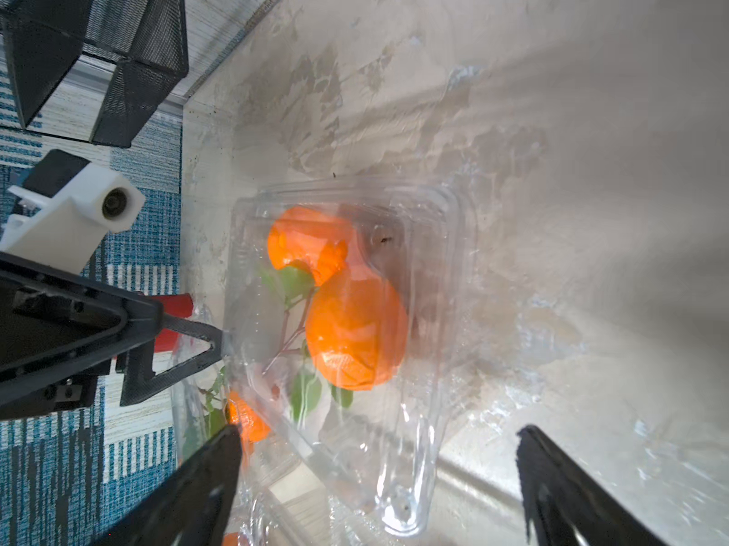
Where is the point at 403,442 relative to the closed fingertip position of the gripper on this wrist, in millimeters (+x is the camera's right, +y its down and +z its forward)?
(20, 54, 105)

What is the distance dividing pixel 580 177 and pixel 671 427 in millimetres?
96

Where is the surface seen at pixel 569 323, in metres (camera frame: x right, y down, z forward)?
(0.091, 0.021, 0.131)

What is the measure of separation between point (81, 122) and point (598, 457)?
2.609 feet

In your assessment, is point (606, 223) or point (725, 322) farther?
point (606, 223)

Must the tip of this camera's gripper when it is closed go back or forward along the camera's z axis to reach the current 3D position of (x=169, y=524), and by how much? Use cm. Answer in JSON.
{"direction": "back", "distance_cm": 2.9}

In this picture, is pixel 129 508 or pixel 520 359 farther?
pixel 129 508

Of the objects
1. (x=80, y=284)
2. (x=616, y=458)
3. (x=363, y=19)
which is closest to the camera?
(x=616, y=458)

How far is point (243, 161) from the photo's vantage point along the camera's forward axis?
0.389 meters

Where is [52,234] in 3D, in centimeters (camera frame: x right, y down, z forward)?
(-17.2, -2.0, 17.9)

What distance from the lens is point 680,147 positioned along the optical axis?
0.343 feet

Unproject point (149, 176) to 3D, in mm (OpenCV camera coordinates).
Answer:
(-425, -180, 631)

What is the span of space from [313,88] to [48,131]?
0.545 metres

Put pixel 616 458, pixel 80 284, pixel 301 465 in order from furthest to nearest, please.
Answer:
pixel 301 465 → pixel 80 284 → pixel 616 458

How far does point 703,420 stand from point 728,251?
0.182 ft

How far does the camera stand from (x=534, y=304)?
141 millimetres

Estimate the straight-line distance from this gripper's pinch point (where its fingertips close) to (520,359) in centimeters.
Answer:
8.7

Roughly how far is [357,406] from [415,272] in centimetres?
10.9

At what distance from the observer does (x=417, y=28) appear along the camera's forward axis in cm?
19.1

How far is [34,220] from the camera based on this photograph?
6.78 inches

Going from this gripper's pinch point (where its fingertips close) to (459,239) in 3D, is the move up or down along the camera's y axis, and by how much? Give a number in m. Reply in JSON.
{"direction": "up", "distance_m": 0.067}

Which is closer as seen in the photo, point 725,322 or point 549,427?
point 725,322

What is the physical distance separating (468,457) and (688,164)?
0.157 metres

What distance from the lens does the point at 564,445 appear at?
13.2 centimetres

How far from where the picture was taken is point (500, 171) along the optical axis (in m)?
0.153

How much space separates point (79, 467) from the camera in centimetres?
59.5

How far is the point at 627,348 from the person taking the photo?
116 millimetres
